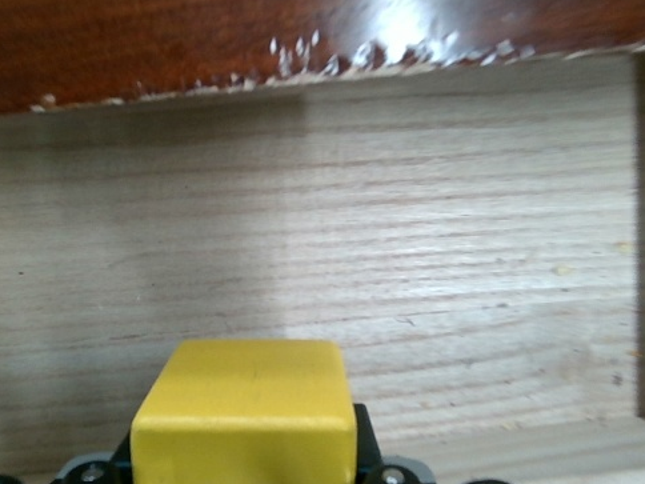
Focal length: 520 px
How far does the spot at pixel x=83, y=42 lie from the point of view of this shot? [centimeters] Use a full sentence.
The spot at pixel x=83, y=42 lies at roughly 11 centimetres from the camera.

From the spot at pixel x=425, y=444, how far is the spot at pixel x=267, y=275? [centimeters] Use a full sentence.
A straight line from the spot at pixel x=425, y=444 to the spot at pixel x=267, y=275 would be 10 centimetres long.

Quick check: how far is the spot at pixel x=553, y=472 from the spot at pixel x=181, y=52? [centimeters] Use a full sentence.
The direct distance between the spot at pixel x=553, y=472 and the spot at pixel x=181, y=52 works out to 20 centimetres.

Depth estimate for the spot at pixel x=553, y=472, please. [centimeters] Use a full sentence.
The estimated depth of the spot at pixel x=553, y=472 from the camera is 20 centimetres.

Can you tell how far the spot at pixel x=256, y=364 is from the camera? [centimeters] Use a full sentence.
The photo places the spot at pixel x=256, y=364 at a depth of 14 centimetres.

